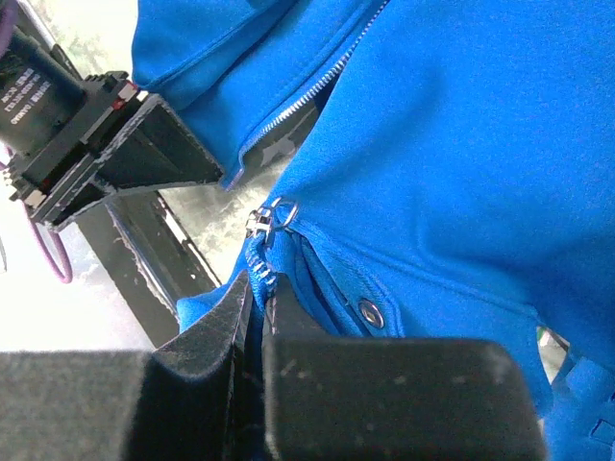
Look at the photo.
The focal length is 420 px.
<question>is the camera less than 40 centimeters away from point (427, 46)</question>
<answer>yes</answer>
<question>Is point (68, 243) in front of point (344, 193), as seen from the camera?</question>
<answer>no</answer>
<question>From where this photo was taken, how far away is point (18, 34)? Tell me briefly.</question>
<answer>Maybe 21.2 centimeters.</answer>
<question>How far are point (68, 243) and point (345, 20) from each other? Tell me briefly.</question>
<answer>The distance is about 39.1 centimeters.</answer>
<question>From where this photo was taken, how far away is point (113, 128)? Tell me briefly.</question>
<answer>24.4 centimeters or so.</answer>
